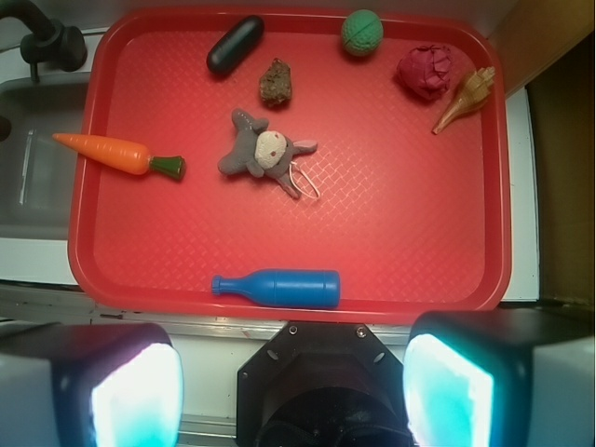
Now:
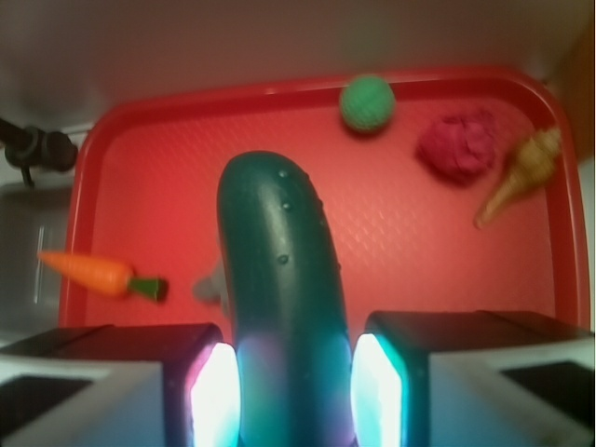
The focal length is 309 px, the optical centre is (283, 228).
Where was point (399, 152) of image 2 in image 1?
[381, 74]
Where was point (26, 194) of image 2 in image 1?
[28, 90]
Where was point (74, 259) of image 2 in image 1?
[96, 139]
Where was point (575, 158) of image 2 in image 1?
[503, 90]
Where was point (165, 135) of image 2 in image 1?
[184, 41]
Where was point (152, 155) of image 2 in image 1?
[170, 57]
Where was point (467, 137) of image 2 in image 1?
[434, 59]
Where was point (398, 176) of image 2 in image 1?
[380, 92]
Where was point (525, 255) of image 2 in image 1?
[466, 156]
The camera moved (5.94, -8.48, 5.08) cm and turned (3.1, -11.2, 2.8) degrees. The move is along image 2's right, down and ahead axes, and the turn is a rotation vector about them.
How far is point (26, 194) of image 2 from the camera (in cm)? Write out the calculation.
In image 1: (28, 90)
Lens distortion: too large to triangulate
Depth: about 30.5 cm
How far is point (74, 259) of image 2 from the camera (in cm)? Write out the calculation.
In image 1: (96, 139)
Lens distortion: too large to triangulate
Depth: about 25.1 cm
